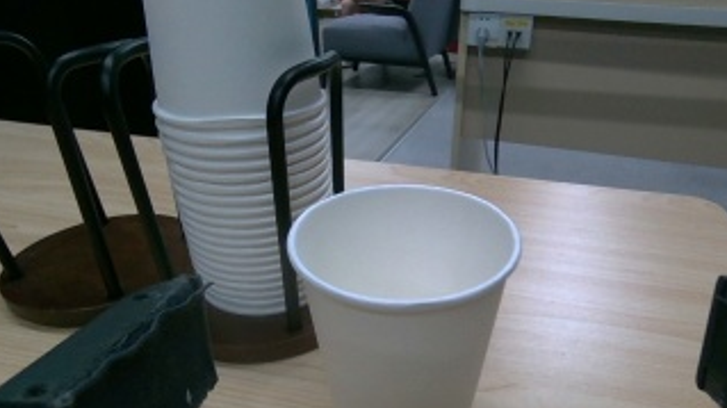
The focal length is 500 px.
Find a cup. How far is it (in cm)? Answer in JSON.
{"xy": [406, 322], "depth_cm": 13.5}
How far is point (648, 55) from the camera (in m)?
1.274
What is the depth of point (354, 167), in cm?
44.2
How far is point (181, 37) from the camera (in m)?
0.185
